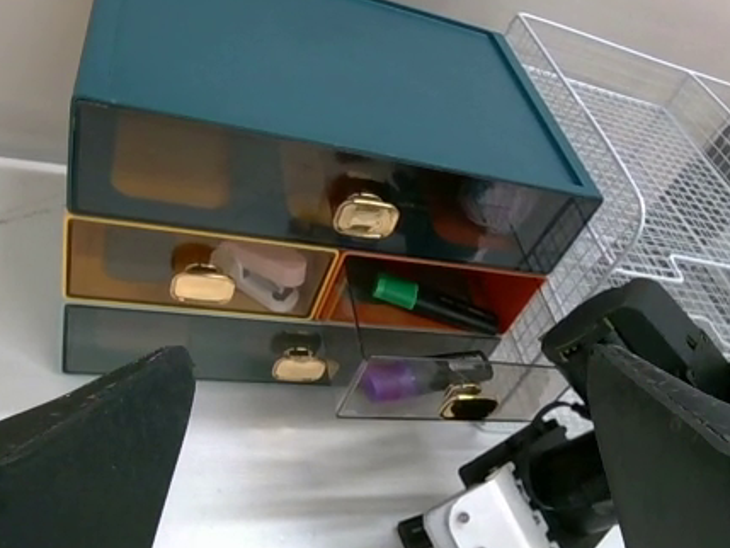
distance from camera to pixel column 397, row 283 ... 50.7 centimetres
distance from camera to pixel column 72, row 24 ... 58.7 centimetres
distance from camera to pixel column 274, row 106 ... 38.7 centimetres
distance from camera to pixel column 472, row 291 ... 53.6 centimetres
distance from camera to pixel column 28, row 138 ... 65.3 centimetres
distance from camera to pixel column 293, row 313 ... 47.6 centimetres
